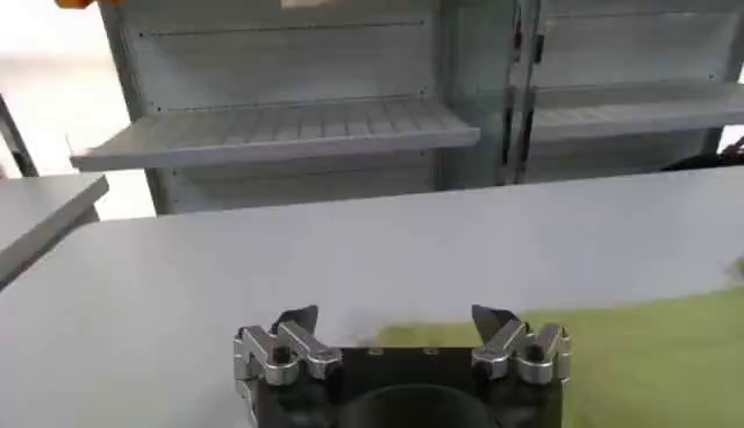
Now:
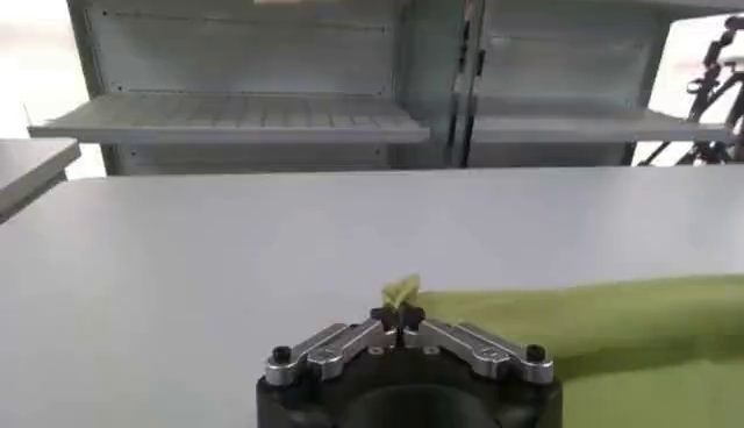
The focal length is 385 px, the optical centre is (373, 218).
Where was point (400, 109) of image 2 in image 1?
[446, 110]
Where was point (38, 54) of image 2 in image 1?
[86, 81]
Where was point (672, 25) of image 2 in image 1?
out of view
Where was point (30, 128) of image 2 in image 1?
[72, 158]
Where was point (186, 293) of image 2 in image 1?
[194, 398]
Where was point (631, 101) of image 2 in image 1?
[717, 76]
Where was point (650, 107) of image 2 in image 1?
[740, 82]
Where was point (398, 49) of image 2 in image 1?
[439, 43]
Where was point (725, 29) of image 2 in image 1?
out of view
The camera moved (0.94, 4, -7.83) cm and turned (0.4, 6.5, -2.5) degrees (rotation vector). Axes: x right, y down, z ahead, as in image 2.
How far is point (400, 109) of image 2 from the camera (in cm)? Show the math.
Same point in image 1: (446, 110)
Lens distortion: small
Corrected for the turn = (446, 110) rotated by (-0.4, -6.5, 2.5) degrees = (406, 117)
Disparity in y = 117 - 109 = 8 px, too small to triangulate
Depth by eye: about 118.3 cm
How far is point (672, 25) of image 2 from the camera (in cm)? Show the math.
Same point in image 1: out of view, so can't triangulate
Depth by eye: about 137.5 cm
